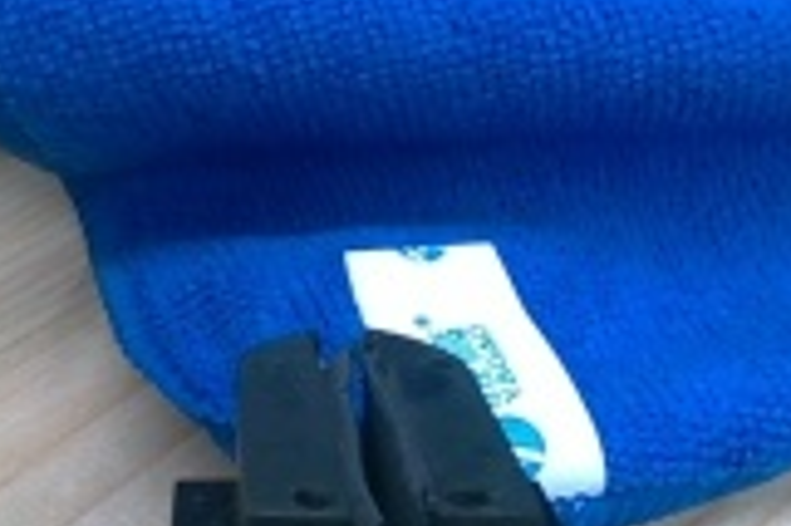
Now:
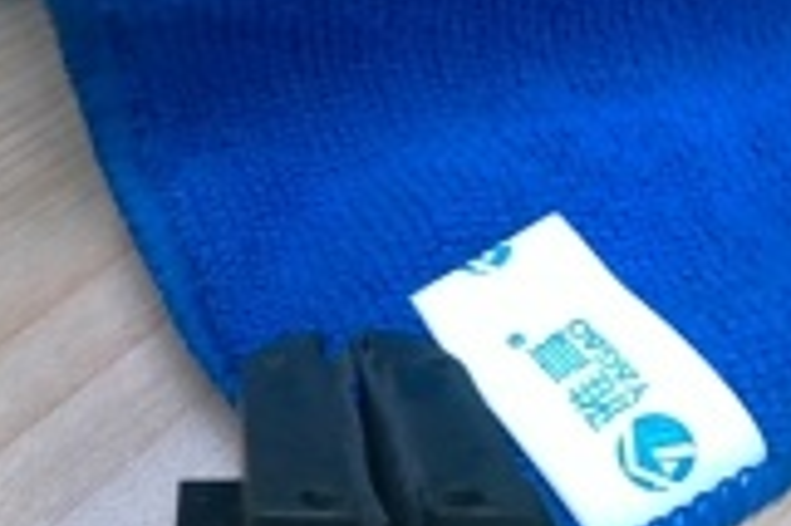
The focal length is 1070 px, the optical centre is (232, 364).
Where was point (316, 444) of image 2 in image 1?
on the gripper
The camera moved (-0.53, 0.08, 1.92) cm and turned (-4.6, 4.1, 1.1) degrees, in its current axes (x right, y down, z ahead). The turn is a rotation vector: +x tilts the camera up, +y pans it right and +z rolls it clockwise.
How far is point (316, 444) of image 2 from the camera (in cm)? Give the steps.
In image 1: it moves with the camera, so can't triangulate
Depth ≈ 8.4 cm
